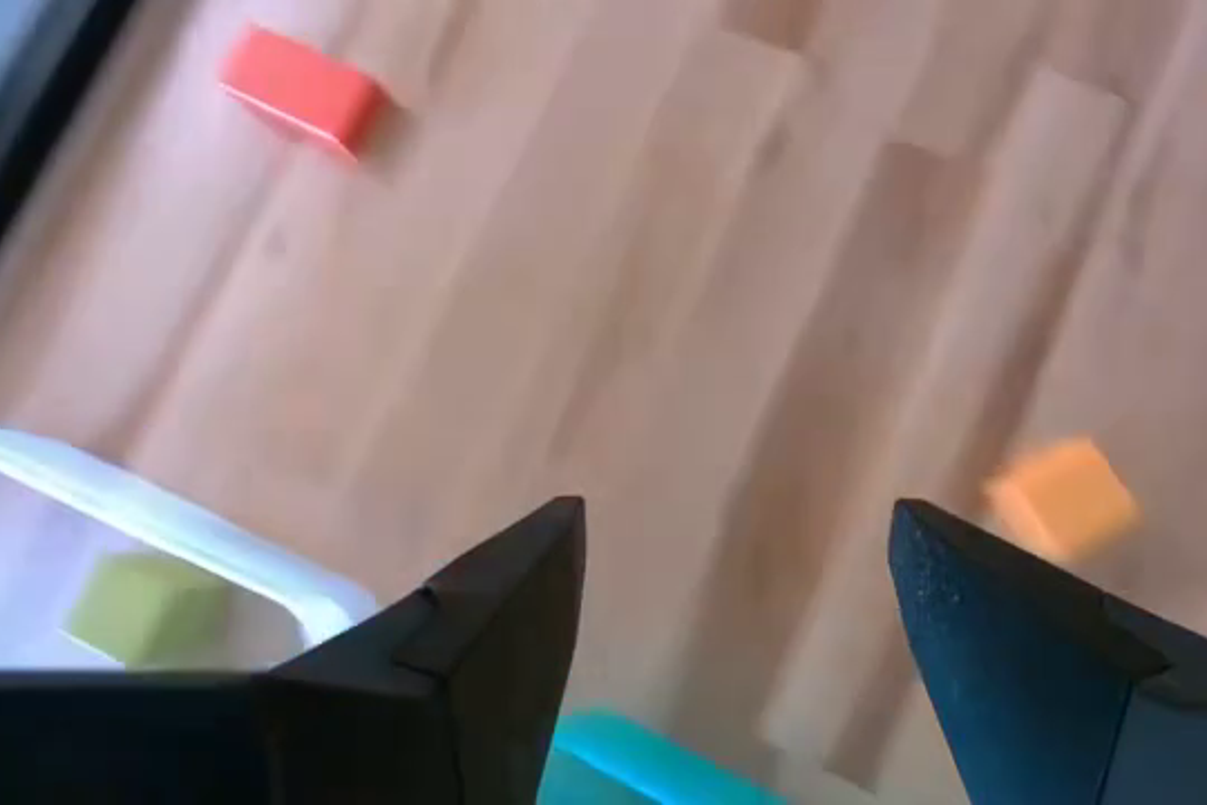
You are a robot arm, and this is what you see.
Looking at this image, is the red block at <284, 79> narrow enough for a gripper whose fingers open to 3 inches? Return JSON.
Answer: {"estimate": true}
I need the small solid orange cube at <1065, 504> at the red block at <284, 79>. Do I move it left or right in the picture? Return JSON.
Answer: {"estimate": "left"}
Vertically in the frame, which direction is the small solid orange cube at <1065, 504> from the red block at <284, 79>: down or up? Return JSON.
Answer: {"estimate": "down"}
